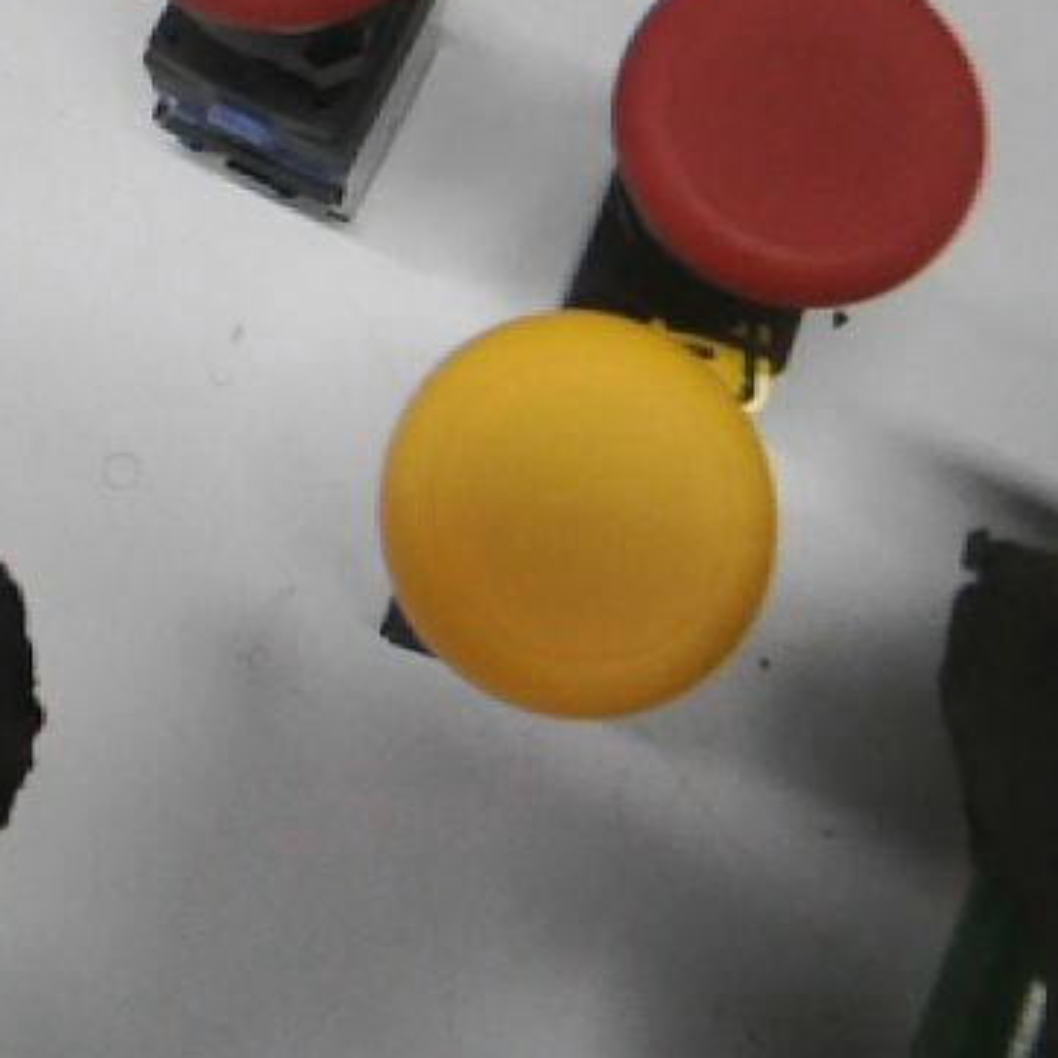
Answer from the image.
The real width of the yellow button is roughly 3.8 cm.
